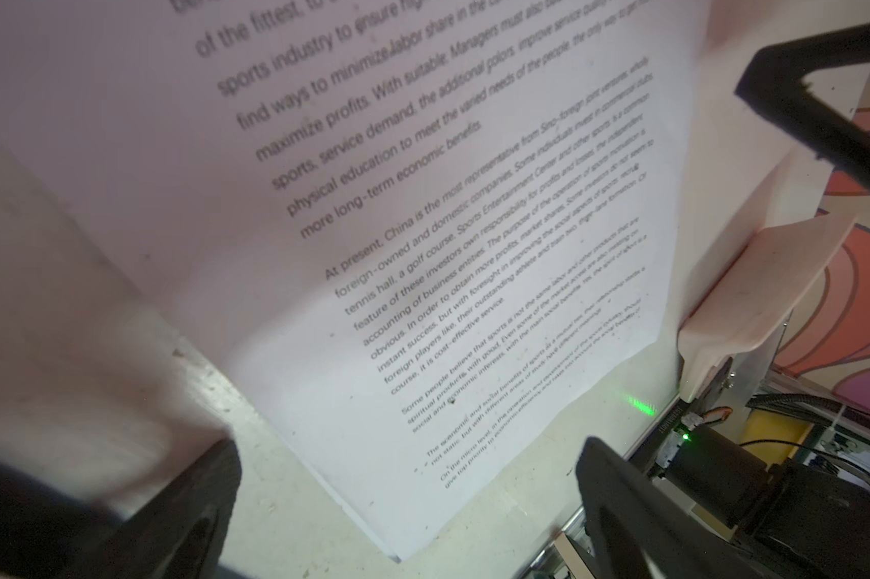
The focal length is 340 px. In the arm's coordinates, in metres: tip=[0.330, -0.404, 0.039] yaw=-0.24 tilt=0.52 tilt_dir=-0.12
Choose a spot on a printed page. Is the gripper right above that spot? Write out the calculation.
Printed page: pixel (370, 165)
Going straight down, the gripper lands at: (360, 401)
Gap right in the image ≈ 0.006 m
Gap up in the image ≈ 0.072 m
Image right, in the arm's axes = (cos(yaw), sin(yaw)) = (cos(-0.24), sin(-0.24)) = (0.971, -0.238)
Image up, in the arm's axes = (-sin(yaw), cos(yaw)) = (0.238, 0.971)
Move = gap right × image right + gap up × image up = 0.006 × (0.971, -0.238) + 0.072 × (0.238, 0.971) = (0.023, 0.068) m
Target = tip + move = (0.330, -0.404) + (0.023, 0.068) = (0.353, -0.336) m
Distance to move = √(0.023² + 0.068²) = 0.072 m
Lined up (within 0.02 m)? 0.072 ≥ 0.02, so no
